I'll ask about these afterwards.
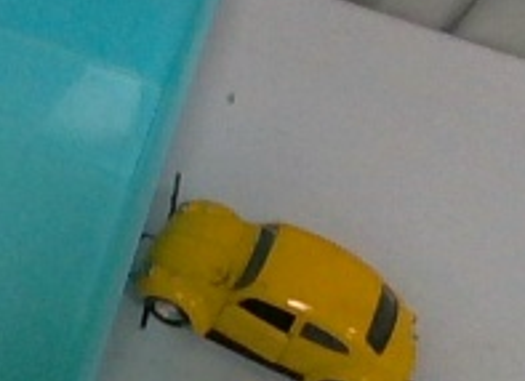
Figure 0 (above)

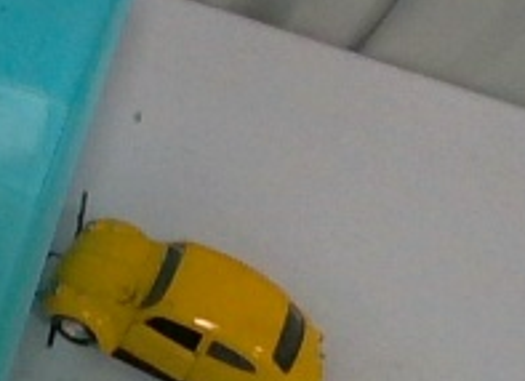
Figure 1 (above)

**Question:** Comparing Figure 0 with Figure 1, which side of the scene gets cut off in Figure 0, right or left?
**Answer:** right

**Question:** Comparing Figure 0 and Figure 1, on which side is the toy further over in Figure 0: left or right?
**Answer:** right

